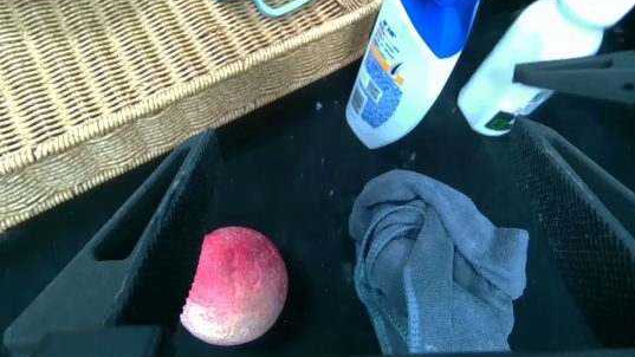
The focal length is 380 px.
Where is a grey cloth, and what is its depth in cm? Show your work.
Pixel: (439, 272)
Endpoints: (357, 263), (525, 259)
Size in the image = sqrt((525 - 357)**2 + (263 - 259)**2) = 168 px
Real size ~ 10.7 cm
Depth = focal length * real size / size in the image = 380 * 10.7 / 168 = 24.2 cm
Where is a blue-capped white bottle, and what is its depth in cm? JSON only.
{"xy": [423, 26], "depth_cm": 19.7}
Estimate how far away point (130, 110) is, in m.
0.231
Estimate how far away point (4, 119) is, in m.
0.275
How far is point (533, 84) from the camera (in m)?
0.254
